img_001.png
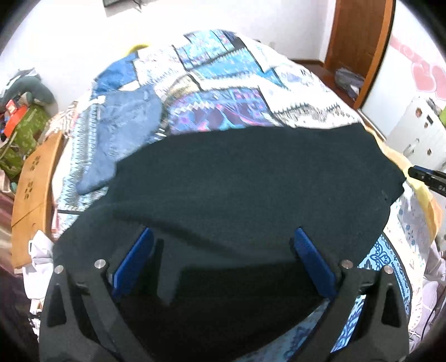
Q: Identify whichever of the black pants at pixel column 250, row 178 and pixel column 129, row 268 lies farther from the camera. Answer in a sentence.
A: Of the black pants at pixel column 250, row 178 and pixel column 129, row 268, the more remote from the camera is the black pants at pixel column 250, row 178.
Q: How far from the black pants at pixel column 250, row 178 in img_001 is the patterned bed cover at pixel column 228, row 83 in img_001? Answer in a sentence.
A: The estimated distance from the black pants at pixel column 250, row 178 in img_001 to the patterned bed cover at pixel column 228, row 83 in img_001 is 24.4 centimetres.
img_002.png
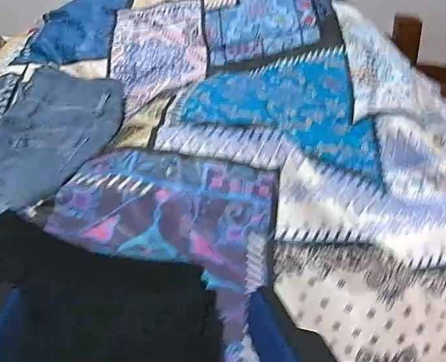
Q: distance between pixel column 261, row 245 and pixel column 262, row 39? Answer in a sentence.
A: The vector from pixel column 261, row 245 to pixel column 262, row 39 has a length of 40.0 centimetres.
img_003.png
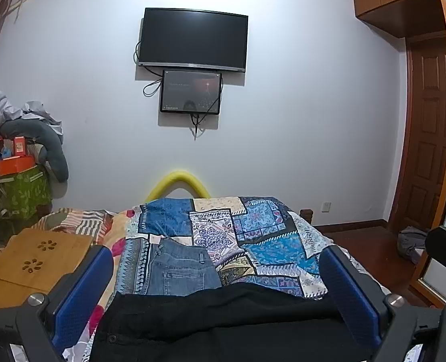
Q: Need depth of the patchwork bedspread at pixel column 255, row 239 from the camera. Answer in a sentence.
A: The distance from the camera to the patchwork bedspread at pixel column 255, row 239 is 90.7 centimetres.
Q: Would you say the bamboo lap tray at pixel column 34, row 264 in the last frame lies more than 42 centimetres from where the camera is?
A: Yes
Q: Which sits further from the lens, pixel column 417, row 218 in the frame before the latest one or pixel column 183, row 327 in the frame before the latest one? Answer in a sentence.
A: Depth comparison of pixel column 183, row 327 in the frame before the latest one and pixel column 417, row 218 in the frame before the latest one: the farther is pixel column 417, row 218 in the frame before the latest one.
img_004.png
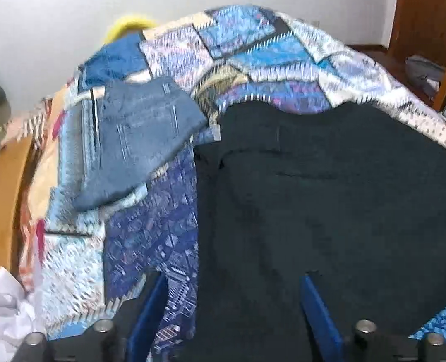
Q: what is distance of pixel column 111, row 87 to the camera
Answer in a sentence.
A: Pixel column 111, row 87 sits 52.3 centimetres from the camera.
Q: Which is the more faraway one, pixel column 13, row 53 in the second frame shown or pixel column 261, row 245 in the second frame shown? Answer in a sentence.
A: In terms of distance to the camera, between pixel column 13, row 53 in the second frame shown and pixel column 261, row 245 in the second frame shown the larger belongs to pixel column 13, row 53 in the second frame shown.
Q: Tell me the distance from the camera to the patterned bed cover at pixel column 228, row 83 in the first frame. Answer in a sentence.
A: The image puts the patterned bed cover at pixel column 228, row 83 in the first frame at a depth of 31.0 centimetres.
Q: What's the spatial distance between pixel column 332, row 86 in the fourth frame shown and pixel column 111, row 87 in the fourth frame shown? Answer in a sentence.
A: Going straight from pixel column 332, row 86 in the fourth frame shown to pixel column 111, row 87 in the fourth frame shown covers 46.7 centimetres.
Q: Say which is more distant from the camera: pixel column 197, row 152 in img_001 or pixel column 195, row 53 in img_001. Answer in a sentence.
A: Of pixel column 197, row 152 in img_001 and pixel column 195, row 53 in img_001, the one farther from the camera is pixel column 195, row 53 in img_001.
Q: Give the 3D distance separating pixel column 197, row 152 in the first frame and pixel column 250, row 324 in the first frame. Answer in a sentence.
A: The estimated distance from pixel column 250, row 324 in the first frame to pixel column 197, row 152 in the first frame is 17.0 centimetres.
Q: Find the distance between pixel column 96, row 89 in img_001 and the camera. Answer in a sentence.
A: Pixel column 96, row 89 in img_001 has a depth from the camera of 44.2 centimetres.
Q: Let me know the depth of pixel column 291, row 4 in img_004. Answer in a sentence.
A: In camera coordinates, pixel column 291, row 4 in img_004 has a depth of 141.6 centimetres.
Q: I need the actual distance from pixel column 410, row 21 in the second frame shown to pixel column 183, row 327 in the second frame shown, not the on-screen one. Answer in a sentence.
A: The distance from pixel column 410, row 21 in the second frame shown to pixel column 183, row 327 in the second frame shown is 90.3 centimetres.
